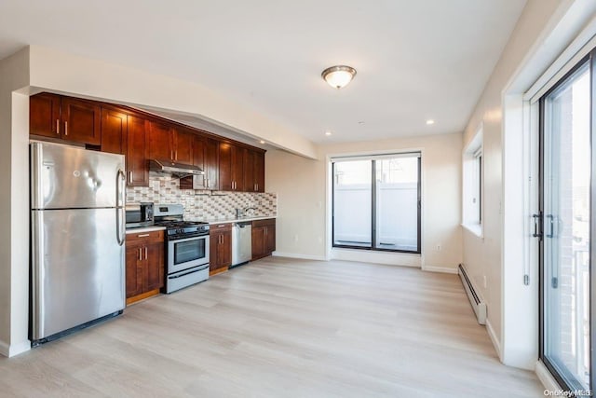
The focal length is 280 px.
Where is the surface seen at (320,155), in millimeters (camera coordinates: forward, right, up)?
(5871, 485, 930)

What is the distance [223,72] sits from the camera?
2.59 m

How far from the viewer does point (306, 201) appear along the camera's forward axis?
19.8 ft

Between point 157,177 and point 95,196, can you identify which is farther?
point 157,177

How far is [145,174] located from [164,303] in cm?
171

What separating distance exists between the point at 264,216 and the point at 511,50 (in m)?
5.03

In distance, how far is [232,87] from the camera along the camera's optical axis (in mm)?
2920

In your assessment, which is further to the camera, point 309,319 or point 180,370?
point 309,319

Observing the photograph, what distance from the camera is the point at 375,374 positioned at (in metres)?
2.01

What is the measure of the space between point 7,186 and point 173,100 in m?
1.51

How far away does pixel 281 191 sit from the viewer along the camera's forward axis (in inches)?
248

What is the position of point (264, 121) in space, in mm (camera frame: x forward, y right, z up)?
(3971, -475, 1110)

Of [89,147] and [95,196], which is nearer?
[95,196]

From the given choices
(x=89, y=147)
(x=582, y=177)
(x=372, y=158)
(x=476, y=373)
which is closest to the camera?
(x=582, y=177)

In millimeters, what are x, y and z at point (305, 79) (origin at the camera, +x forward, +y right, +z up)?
(2730, 78, 1178)

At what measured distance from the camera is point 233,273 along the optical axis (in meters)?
4.76

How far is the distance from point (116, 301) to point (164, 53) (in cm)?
252

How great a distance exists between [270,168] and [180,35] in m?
4.44

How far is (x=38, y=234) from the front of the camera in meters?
2.33

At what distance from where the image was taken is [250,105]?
349 centimetres

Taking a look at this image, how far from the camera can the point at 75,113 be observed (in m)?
2.93

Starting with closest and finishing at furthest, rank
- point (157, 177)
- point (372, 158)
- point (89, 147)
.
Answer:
point (89, 147) < point (157, 177) < point (372, 158)

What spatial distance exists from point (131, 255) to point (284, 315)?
1942mm
